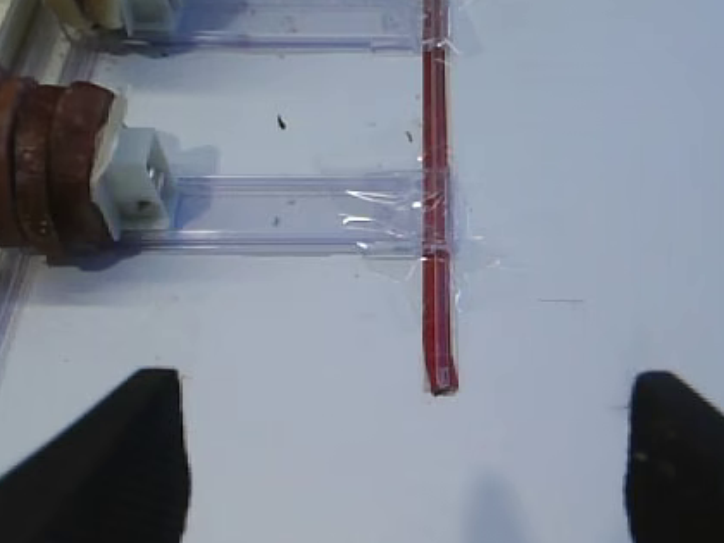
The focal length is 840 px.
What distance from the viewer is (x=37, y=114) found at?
0.301m

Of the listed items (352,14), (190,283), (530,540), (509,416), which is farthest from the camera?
(352,14)

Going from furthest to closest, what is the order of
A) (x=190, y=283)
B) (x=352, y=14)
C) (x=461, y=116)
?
(x=352, y=14)
(x=461, y=116)
(x=190, y=283)

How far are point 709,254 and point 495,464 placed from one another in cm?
12.2

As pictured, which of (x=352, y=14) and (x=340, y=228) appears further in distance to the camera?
(x=352, y=14)

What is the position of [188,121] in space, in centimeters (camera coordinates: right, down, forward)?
(-7.7, -6.7, 37.7)

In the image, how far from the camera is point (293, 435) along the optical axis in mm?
299

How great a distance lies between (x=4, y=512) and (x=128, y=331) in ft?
0.804

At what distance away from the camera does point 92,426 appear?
102 millimetres

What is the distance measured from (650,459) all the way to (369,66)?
307 mm

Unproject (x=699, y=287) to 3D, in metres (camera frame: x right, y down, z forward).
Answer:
(0.129, 0.006, 0.319)

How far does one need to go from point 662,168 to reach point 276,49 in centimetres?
18.6

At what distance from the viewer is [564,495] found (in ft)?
0.927

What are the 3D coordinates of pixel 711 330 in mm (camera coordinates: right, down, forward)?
(129, 22, 309)

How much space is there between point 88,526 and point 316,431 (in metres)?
0.210

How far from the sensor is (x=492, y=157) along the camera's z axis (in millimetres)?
357

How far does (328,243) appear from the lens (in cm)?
33.9

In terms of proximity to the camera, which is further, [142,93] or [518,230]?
[142,93]

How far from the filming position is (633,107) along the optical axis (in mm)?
367

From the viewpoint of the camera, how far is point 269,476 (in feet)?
0.959

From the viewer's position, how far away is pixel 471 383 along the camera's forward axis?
11.99 inches

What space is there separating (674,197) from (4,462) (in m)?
0.270
